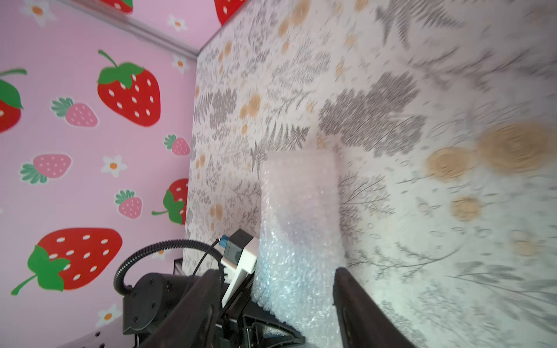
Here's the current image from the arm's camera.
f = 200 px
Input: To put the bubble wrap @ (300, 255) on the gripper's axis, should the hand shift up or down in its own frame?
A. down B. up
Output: A. down
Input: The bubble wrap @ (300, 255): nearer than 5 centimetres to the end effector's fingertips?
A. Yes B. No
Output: B. No
